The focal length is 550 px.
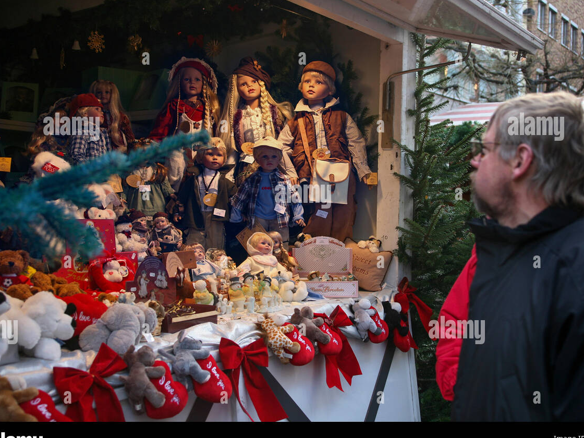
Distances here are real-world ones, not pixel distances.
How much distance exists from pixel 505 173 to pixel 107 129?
11.1 ft

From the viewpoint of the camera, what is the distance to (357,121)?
514 cm

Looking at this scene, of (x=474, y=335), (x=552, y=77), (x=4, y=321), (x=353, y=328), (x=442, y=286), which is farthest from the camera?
(x=552, y=77)

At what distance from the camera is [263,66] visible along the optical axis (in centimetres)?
531

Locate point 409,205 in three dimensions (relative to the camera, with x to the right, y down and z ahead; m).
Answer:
(1.05, -0.12, 4.87)

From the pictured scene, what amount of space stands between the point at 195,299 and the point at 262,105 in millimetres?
2183

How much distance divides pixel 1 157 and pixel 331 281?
2.50m

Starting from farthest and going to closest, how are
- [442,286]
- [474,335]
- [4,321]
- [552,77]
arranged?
[552,77]
[442,286]
[4,321]
[474,335]

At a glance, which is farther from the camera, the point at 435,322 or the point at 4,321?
the point at 435,322

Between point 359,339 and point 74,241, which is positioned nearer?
point 74,241

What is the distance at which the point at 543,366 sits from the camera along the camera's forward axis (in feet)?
4.48

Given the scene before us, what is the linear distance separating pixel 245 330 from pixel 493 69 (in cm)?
1408

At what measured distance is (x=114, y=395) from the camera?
2275 millimetres

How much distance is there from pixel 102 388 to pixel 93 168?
1.04m

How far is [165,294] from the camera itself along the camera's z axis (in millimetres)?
3289

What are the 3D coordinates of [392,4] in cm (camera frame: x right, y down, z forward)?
(75, -159, 407)

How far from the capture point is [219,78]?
518 centimetres

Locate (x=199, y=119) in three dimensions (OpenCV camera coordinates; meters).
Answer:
(-0.78, -0.84, 4.65)

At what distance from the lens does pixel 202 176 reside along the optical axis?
460 centimetres

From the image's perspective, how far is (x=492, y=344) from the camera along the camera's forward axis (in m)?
1.45

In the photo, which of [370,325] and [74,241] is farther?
[370,325]

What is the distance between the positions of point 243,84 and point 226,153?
67cm

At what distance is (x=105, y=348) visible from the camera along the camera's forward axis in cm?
240
